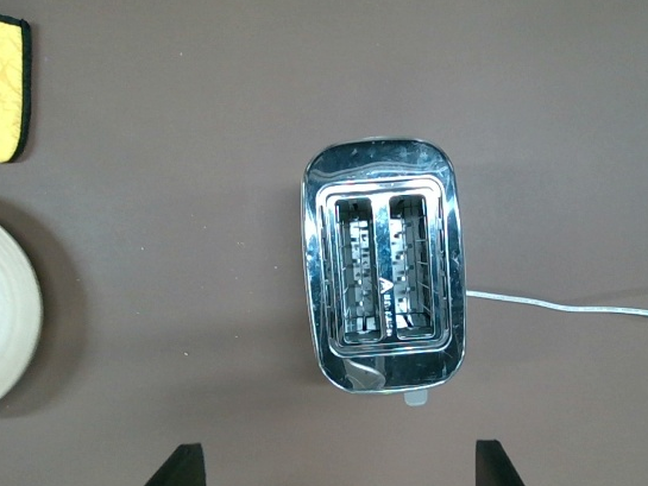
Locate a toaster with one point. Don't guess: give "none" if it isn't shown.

383,270

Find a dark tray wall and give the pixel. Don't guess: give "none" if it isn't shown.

none

